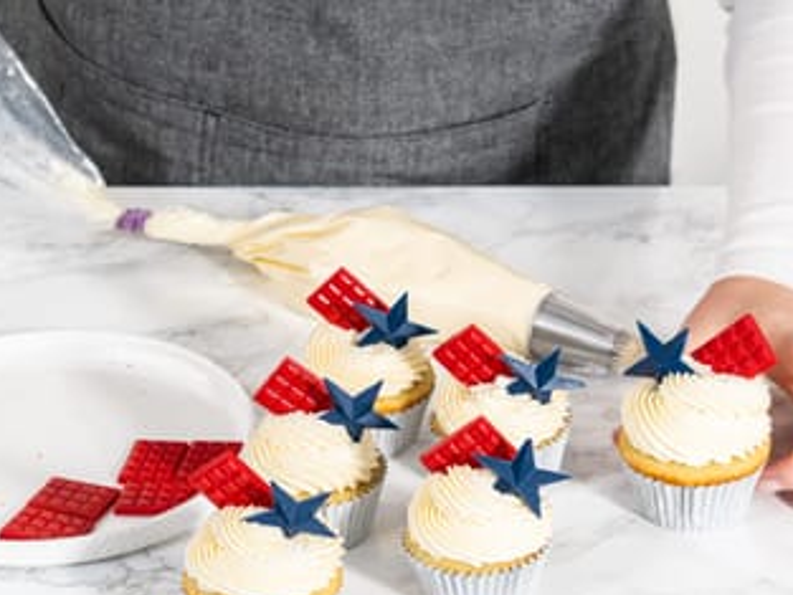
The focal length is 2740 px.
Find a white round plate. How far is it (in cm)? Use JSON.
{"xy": [34, 434], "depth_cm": 133.5}
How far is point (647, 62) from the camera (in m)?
1.60
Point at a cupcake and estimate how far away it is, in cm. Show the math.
Position in the image: (697, 426)
Edge pixels: (677, 527), (720, 332)
Span in the image = √((720 - 677)² + (527 - 332)²) = 200 px
Actual span ≈ 9.2 cm
Distance from the camera = focal length · actual span / span in the image = 2740 · 9.2 / 200 = 126.0 cm
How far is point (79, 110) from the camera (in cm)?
160.6
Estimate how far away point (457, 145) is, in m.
1.57
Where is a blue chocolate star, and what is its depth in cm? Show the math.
Position in the image: (523, 477)
Edge pixels: (477, 457), (558, 482)
Span in the image = √((558 - 477)² + (482 - 457)²) = 85 px
Actual span ≈ 3.7 cm
Distance from the camera = focal length · actual span / span in the image = 2740 · 3.7 / 85 = 119.3 cm
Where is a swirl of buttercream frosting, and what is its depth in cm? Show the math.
Position in the image: (259, 558)
Edge pixels: (186, 548), (338, 568)
Span in the image = √((338 - 186)² + (568 - 548)²) = 153 px
Actual span ≈ 6.5 cm
Distance from the camera = focal length · actual span / span in the image = 2740 · 6.5 / 153 = 116.4 cm
